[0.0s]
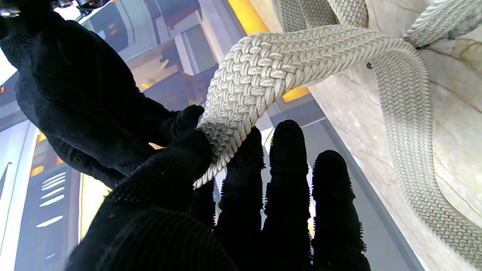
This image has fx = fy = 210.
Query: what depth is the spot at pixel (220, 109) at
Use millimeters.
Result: 95
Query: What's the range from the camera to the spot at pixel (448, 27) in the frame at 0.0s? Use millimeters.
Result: 114
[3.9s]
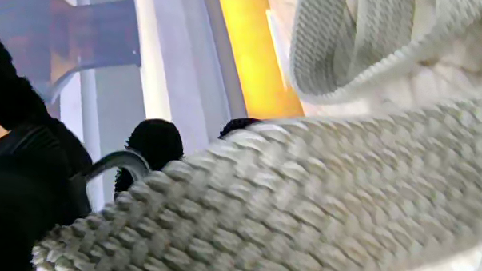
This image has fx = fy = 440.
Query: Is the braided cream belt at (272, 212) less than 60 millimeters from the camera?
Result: no
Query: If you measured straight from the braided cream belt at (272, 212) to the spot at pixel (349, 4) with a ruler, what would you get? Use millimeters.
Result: 261
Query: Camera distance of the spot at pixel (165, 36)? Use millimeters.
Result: 567
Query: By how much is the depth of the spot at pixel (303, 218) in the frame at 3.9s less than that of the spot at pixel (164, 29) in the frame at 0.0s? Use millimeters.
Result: 620
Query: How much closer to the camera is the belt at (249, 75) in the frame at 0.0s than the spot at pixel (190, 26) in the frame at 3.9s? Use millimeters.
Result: 492
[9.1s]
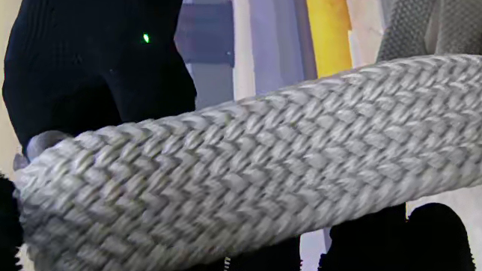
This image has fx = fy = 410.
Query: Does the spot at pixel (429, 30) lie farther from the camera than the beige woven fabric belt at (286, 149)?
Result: yes
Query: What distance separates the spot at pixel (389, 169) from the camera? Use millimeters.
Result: 87
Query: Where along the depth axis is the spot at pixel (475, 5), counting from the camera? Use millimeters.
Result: 285
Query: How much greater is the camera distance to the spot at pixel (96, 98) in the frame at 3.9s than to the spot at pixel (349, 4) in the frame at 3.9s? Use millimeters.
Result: 182
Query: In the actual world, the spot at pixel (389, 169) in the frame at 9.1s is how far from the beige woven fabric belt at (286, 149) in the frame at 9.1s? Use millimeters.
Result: 22
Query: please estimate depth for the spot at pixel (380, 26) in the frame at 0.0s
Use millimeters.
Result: 181
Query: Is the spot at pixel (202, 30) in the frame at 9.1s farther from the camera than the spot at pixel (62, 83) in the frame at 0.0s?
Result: yes
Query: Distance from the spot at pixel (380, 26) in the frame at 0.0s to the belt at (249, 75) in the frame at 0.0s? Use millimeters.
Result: 171
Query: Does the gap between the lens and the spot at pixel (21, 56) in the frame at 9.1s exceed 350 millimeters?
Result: no
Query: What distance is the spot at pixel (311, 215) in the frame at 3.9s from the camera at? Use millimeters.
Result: 96
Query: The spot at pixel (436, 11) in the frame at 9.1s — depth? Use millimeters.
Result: 320
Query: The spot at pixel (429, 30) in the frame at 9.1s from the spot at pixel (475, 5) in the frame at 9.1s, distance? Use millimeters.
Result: 46
